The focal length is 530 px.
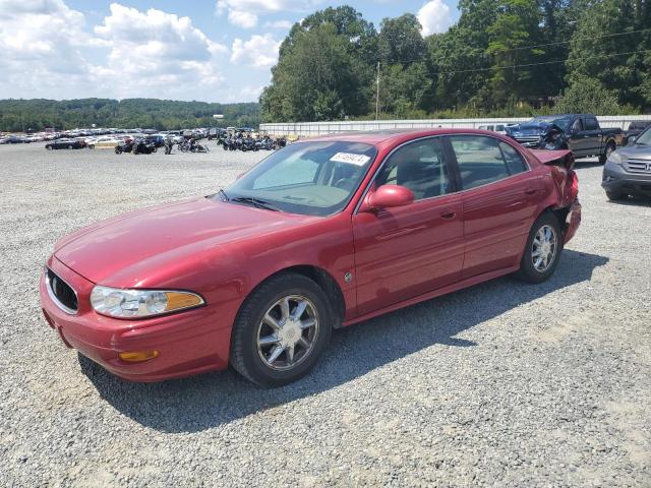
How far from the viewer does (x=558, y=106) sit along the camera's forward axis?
43562mm

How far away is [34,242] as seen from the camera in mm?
7750

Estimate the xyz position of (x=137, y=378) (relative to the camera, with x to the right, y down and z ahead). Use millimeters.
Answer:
(-1044, 749, 2934)

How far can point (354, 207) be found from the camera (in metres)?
3.64

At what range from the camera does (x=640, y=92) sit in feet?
156

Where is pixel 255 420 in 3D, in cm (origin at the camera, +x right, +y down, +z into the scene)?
(-39, 100, 299)

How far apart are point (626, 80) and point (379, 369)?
5503 centimetres

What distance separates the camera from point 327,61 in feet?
254

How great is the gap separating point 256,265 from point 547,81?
72.1 metres

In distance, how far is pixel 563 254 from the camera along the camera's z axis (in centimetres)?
624

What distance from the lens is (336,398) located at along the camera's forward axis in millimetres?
3197

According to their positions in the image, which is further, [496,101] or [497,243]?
[496,101]

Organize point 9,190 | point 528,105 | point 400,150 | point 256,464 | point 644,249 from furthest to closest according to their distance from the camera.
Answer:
point 528,105 → point 9,190 → point 644,249 → point 400,150 → point 256,464

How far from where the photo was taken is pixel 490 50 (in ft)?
214

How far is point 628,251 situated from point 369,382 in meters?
4.56

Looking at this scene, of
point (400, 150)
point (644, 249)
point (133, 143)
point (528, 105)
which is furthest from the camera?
point (528, 105)

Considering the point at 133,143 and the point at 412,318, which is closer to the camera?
the point at 412,318

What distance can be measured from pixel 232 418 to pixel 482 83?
74637 millimetres

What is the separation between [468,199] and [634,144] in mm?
7287

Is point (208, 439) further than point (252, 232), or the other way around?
point (252, 232)

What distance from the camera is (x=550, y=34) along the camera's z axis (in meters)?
68.4

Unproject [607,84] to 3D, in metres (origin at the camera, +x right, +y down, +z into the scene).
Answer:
(27.04, -15.25, 50.53)

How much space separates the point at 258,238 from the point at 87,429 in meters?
1.43
